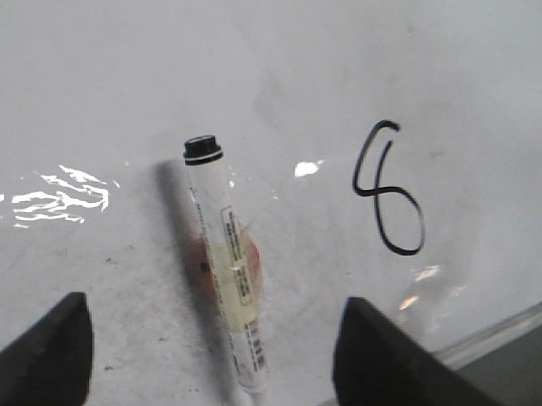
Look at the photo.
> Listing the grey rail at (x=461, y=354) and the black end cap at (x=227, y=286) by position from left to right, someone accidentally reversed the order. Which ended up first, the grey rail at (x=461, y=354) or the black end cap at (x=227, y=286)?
the grey rail
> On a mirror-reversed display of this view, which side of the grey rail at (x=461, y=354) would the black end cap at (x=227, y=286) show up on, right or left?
right
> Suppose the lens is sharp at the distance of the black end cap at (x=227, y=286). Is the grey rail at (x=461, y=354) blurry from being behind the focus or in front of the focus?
behind the focus
